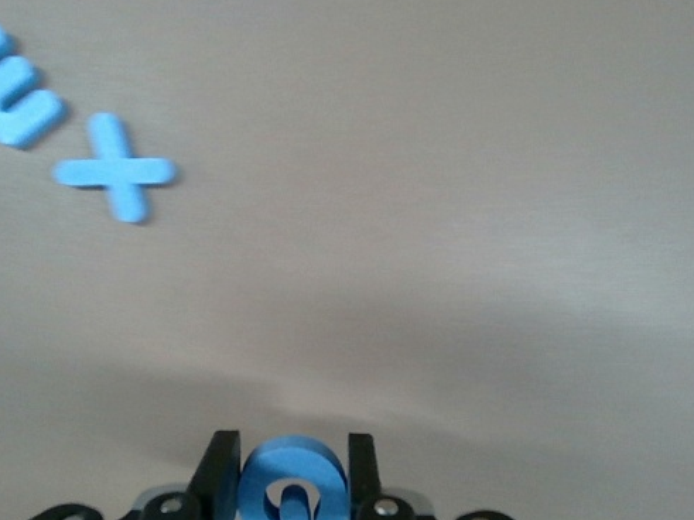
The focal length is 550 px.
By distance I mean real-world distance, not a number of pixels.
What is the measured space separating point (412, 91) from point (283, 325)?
0.098m

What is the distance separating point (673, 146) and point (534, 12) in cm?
7.5

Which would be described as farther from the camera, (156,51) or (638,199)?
(638,199)

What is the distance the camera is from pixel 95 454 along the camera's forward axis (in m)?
0.194

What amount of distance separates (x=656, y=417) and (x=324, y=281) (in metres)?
0.145

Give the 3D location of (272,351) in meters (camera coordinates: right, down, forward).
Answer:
(-0.028, 0.034, 0.200)

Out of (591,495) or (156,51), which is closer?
(156,51)

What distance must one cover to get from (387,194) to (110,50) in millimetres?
110

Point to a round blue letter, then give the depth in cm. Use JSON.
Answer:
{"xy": [291, 499], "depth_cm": 14.6}

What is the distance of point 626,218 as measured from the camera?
21.5 cm

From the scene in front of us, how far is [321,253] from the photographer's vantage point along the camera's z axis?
20.1cm

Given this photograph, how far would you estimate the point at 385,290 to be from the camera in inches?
8.06

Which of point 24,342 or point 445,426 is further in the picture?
point 445,426

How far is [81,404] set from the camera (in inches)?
7.58

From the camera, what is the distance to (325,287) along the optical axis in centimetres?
20.2

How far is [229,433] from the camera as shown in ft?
0.514

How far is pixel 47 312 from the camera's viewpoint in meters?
0.190

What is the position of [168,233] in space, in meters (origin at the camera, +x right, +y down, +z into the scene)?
(-0.064, -0.009, 0.194)
